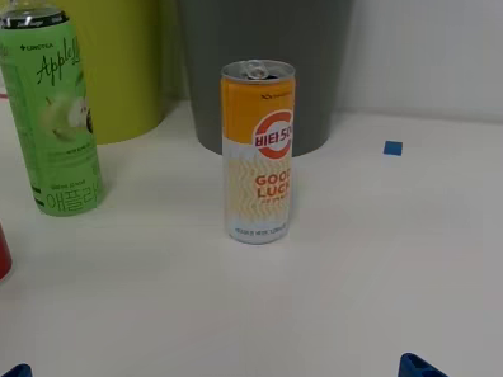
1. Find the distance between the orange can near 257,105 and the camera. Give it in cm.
The depth is 33.8 cm.
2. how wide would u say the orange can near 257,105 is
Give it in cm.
About 5.1 cm.
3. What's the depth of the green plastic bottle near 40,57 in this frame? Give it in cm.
That's 37.4 cm.
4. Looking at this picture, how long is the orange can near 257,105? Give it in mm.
I'd put the orange can near 257,105 at 139 mm.
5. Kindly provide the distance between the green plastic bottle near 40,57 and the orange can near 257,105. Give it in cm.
Approximately 17.1 cm.
